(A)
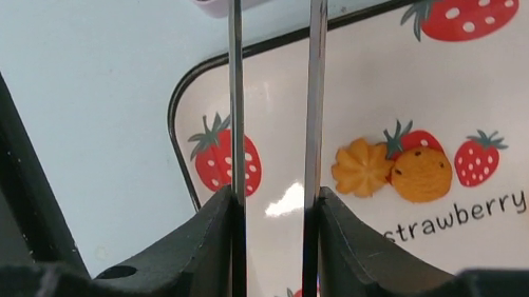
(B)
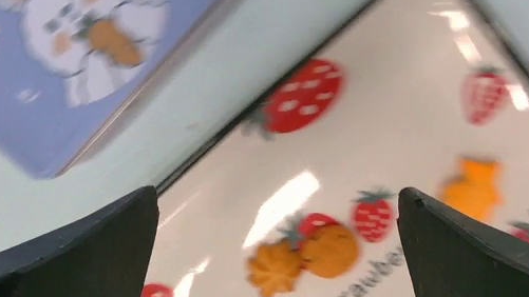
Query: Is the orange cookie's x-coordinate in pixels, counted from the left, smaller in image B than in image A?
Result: yes
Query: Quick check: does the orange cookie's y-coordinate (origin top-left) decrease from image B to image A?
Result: yes
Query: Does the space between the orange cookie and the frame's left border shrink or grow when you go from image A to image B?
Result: shrink
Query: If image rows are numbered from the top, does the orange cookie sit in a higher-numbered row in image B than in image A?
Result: yes
